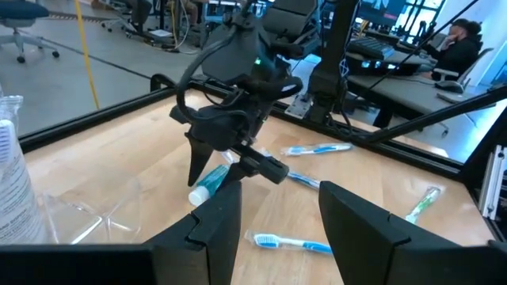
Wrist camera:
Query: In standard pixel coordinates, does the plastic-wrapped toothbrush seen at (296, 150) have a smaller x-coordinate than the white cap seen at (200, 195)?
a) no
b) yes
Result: a
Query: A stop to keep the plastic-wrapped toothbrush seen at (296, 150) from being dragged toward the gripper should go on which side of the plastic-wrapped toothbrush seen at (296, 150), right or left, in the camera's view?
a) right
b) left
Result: b
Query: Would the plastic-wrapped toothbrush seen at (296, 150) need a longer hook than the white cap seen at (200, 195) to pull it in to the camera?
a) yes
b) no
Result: a
